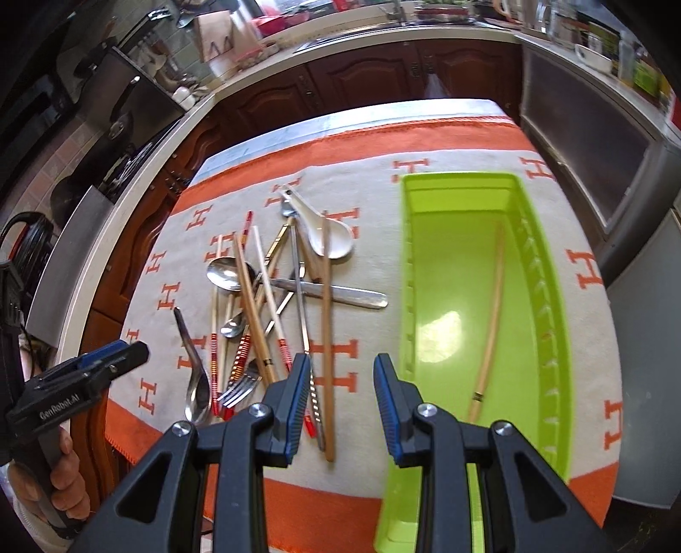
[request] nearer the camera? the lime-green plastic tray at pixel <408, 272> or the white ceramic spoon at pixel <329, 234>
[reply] That would be the lime-green plastic tray.
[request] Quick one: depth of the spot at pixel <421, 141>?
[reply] Roughly 12.2 inches.
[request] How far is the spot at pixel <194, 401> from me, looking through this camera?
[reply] Around 8.8 inches.
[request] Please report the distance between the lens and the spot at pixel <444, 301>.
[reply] Its depth is about 8.0 inches.
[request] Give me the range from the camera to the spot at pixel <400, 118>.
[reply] 14.1 inches or so.
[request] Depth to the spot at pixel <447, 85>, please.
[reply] Maybe 24.3 inches.
